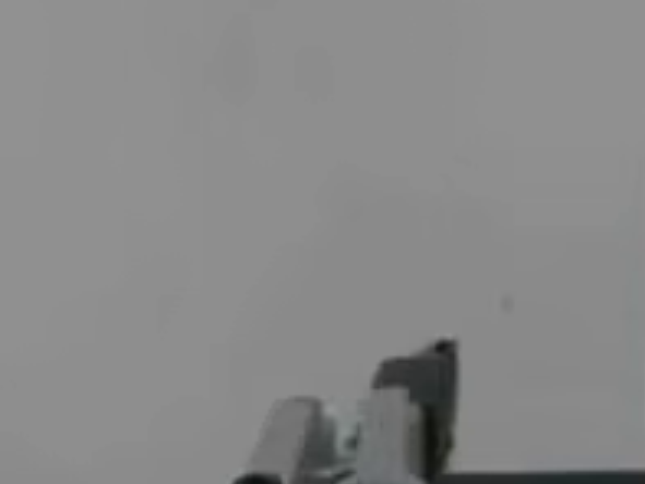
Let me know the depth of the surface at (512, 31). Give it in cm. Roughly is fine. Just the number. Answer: 51
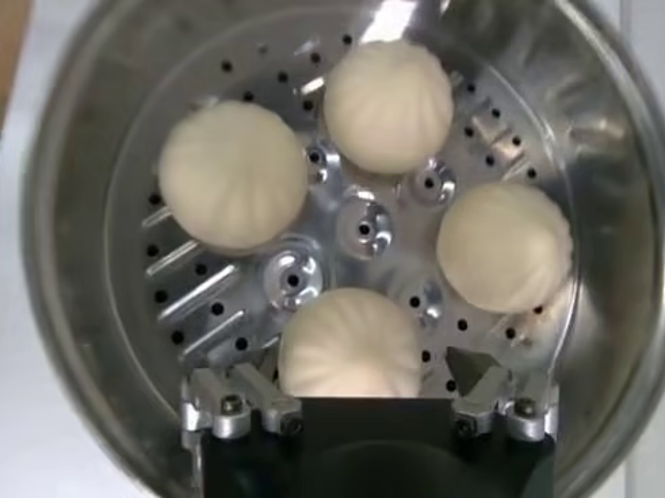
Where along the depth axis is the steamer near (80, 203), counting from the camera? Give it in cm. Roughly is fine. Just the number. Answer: 20
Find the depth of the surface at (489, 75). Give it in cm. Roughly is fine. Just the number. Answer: 29
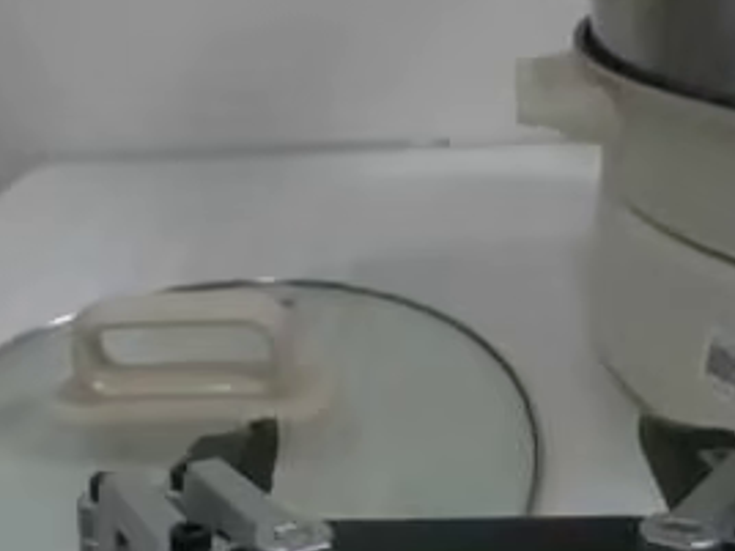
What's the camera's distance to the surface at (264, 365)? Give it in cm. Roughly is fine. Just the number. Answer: 36
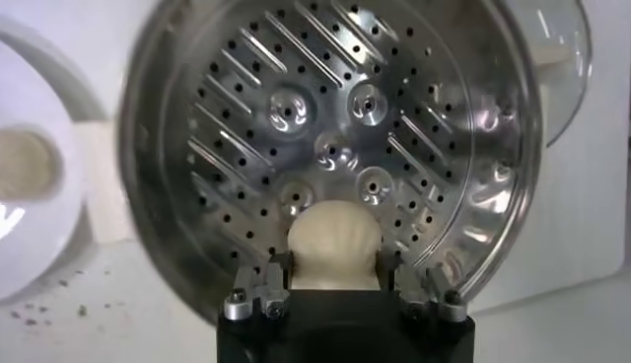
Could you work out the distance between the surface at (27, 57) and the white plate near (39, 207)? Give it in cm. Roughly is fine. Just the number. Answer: 16
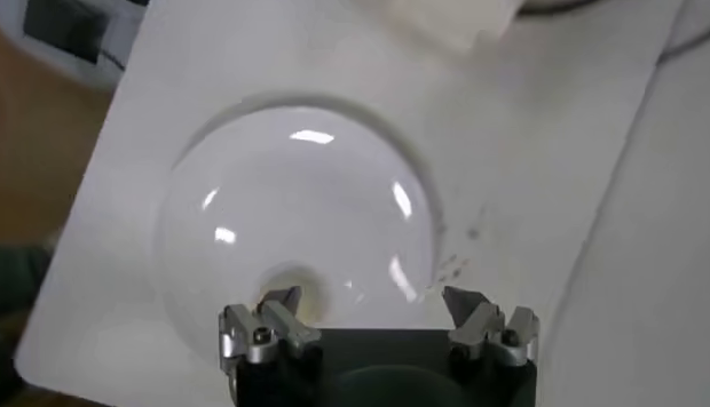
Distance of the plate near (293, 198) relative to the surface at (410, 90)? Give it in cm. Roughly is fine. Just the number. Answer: 19
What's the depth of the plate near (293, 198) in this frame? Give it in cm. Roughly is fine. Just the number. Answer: 43
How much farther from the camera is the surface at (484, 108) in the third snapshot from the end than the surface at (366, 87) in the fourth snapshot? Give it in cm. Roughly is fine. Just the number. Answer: 41
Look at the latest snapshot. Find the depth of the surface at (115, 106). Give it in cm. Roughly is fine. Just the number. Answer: 41
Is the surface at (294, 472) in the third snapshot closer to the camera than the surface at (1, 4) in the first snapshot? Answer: yes
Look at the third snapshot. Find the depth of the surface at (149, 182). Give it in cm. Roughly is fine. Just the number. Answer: 68
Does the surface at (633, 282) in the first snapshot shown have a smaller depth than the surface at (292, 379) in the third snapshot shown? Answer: no
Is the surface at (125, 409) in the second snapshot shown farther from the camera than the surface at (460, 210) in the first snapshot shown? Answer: no
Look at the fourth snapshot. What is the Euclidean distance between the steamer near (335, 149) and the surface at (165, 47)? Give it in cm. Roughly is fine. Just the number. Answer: 15
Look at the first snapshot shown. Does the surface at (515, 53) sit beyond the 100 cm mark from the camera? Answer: no
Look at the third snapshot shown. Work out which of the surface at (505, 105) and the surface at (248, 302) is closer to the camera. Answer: surface at (248, 302)
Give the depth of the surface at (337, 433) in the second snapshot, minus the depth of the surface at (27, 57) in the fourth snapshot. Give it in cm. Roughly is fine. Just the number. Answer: -20
